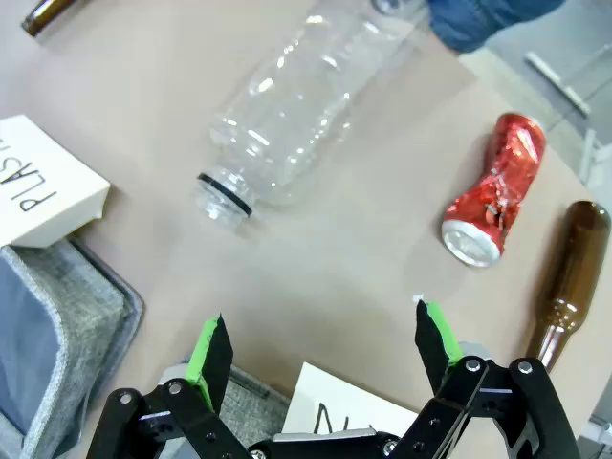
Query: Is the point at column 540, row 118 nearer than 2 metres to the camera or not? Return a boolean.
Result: true
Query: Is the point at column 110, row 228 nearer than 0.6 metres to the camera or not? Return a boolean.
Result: true
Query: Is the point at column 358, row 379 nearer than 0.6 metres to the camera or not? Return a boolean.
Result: true
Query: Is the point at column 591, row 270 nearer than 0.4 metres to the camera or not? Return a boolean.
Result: true
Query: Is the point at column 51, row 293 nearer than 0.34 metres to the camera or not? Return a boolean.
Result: true
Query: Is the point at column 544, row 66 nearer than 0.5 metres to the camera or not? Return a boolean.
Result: false
